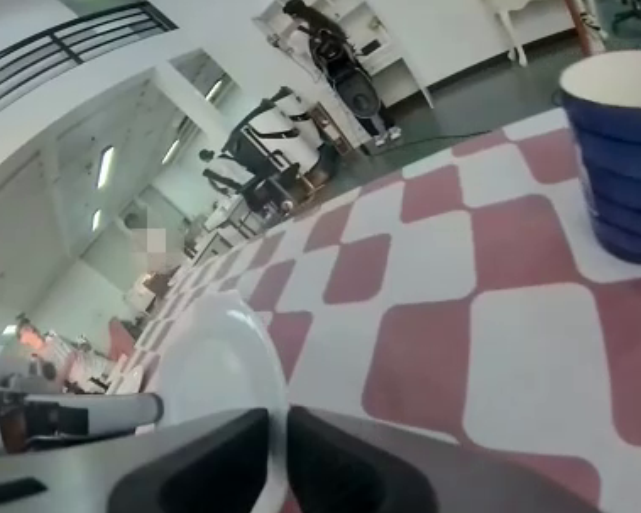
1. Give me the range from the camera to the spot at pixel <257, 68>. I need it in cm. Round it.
294
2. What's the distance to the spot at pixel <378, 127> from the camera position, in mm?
2514
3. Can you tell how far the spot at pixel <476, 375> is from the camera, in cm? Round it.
12
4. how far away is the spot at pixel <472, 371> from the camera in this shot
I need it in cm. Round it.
13
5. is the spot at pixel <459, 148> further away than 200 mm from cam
yes
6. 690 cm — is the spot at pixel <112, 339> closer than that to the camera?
yes
